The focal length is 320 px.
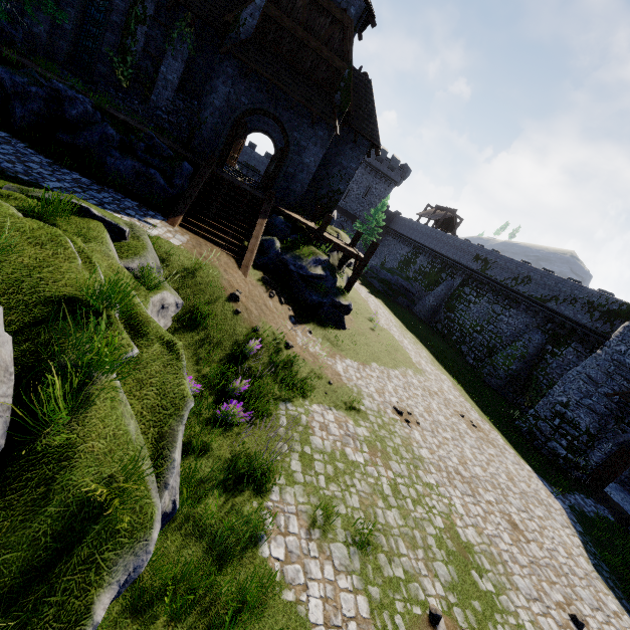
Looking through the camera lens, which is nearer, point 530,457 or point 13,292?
point 13,292

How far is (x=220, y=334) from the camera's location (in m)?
9.67

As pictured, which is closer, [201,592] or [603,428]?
[201,592]

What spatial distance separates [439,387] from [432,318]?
70.1ft

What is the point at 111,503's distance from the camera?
3.53 meters

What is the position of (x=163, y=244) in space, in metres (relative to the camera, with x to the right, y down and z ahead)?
(-4.57, -2.13, 9.68)

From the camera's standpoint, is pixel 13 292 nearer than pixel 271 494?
Yes

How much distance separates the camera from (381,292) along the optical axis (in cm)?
3916

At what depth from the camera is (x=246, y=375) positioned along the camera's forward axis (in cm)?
939

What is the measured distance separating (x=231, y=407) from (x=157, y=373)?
2.77 m

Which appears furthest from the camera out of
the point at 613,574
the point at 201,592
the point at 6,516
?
the point at 613,574

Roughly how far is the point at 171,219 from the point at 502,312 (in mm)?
29805

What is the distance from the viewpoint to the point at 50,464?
11.5 ft

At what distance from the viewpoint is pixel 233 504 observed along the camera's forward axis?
6029 millimetres

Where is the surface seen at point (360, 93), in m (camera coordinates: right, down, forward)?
(2.78, -13.62, 19.77)

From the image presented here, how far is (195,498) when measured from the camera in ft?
18.7

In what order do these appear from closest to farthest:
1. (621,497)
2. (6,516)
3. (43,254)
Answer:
(6,516) < (43,254) < (621,497)

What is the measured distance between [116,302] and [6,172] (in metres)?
6.84

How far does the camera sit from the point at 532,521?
11.1 metres

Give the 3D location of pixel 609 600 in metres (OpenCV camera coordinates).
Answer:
(8.78, 8.51, 9.63)

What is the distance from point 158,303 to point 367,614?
7439 mm

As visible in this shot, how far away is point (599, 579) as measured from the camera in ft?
34.3

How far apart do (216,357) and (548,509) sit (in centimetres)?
1409
